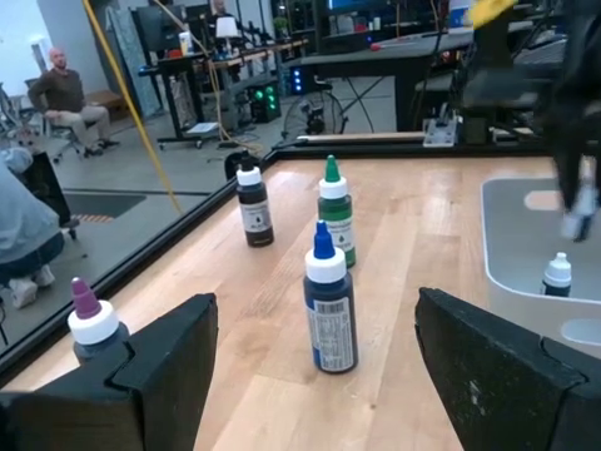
the point at 183,402 camera range (millimeters)	76
the point at 289,350 z distance from camera (millimeters)	336
camera depth of the point at 269,242 (millimeters)	504
greater camera distance (the point at 5,221, the point at 343,249)	point at 5,221
